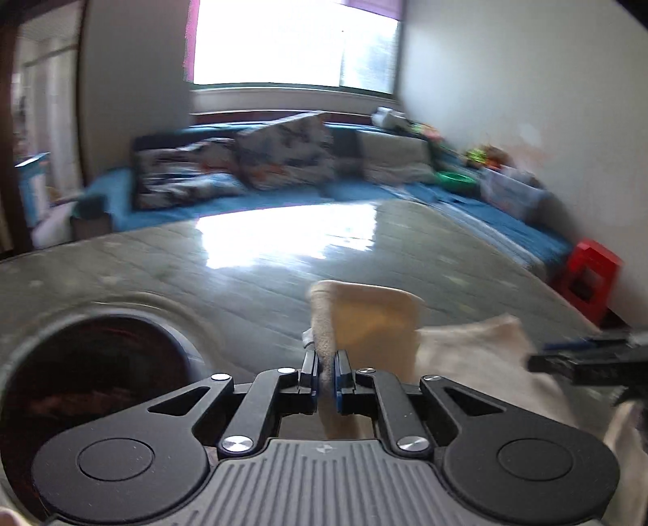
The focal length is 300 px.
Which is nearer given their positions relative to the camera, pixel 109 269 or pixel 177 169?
pixel 109 269

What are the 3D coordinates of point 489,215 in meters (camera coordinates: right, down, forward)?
(0.985, -0.417, 1.572)

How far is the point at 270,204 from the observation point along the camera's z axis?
4.750ft

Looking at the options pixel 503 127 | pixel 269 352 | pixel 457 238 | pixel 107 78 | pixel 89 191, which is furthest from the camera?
pixel 503 127

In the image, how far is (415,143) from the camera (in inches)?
80.87

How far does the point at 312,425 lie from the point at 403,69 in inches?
130.91

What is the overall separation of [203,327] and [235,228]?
22.1cm

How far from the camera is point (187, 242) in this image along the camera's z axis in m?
0.397

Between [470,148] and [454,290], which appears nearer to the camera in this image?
[454,290]

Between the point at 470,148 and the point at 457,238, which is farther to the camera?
the point at 470,148

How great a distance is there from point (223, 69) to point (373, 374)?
9.269ft

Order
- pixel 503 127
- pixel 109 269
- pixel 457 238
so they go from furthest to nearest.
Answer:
pixel 503 127, pixel 457 238, pixel 109 269

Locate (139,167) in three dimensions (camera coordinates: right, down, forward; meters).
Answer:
(-1.084, -0.691, 1.410)

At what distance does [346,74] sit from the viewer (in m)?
2.404

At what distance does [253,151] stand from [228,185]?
13.22 inches

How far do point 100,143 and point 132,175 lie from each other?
446 millimetres

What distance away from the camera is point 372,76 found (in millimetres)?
2491

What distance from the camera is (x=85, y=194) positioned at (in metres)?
0.962

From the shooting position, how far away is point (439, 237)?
481mm

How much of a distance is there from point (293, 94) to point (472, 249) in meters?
2.478

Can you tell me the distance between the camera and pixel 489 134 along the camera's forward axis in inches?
72.84

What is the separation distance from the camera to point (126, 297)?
287mm

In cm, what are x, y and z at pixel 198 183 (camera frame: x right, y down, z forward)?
(-66.6, -53.8, 142.2)
